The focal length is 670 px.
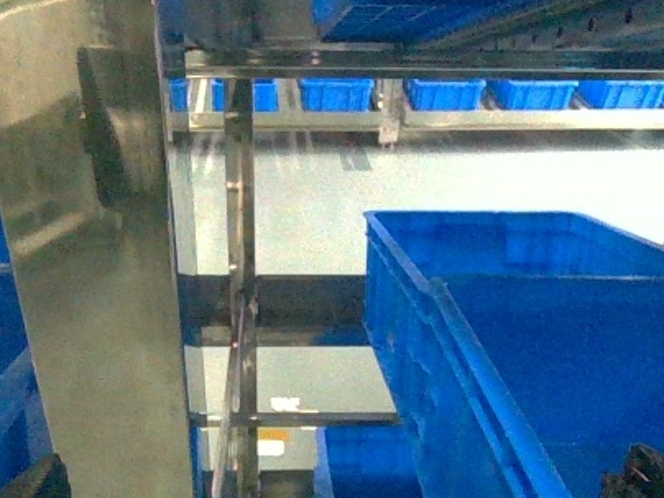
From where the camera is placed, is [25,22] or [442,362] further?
[442,362]

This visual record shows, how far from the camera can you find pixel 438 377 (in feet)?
1.689

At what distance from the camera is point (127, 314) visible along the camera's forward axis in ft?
0.483

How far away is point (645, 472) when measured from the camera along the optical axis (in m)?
0.094

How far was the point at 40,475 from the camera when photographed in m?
0.085

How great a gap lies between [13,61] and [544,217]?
0.955 meters

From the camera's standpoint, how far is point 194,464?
178mm

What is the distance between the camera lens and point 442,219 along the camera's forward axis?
3.250ft

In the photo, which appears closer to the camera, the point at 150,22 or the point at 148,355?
the point at 150,22

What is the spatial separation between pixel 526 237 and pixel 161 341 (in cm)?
92.5

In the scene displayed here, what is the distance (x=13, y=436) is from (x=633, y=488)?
35.2cm

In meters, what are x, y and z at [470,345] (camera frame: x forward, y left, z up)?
(0.436, -0.090, -0.064)

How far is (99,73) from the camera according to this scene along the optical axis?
0.413 feet

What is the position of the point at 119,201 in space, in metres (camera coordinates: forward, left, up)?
(0.137, 0.044, 0.010)

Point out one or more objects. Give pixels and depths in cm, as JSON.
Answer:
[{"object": "shelf", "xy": [84, 314], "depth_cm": 14.6}]

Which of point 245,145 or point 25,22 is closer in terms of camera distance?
point 25,22

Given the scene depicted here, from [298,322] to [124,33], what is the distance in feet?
2.845

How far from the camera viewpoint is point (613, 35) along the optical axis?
0.354m
